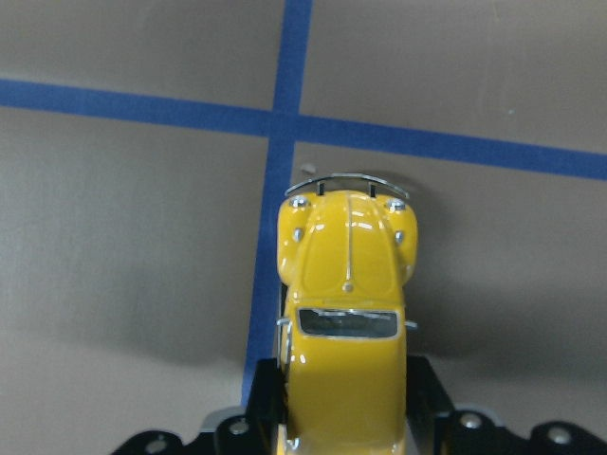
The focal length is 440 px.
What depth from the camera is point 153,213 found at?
0.168m

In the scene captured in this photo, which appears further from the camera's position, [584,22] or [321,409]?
[584,22]

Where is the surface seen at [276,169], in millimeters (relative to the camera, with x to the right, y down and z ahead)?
(-11, -23, 167)

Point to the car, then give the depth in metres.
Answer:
(346, 285), 0.133 metres

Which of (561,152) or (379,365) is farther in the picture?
(561,152)

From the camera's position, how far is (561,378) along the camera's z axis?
0.569ft

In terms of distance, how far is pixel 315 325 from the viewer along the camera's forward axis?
0.130m

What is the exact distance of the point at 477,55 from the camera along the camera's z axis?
164mm

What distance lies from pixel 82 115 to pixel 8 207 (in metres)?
0.045

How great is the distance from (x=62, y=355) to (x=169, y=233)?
64mm

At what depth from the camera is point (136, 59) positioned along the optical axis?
6.43 inches

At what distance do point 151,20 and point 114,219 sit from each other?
0.248 ft

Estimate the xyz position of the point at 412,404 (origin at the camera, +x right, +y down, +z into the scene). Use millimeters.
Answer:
(34, 57, 143)

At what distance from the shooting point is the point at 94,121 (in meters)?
0.165

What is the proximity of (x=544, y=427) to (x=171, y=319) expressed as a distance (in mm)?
128

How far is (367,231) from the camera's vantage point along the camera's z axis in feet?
0.451

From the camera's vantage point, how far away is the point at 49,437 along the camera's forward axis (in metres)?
0.174
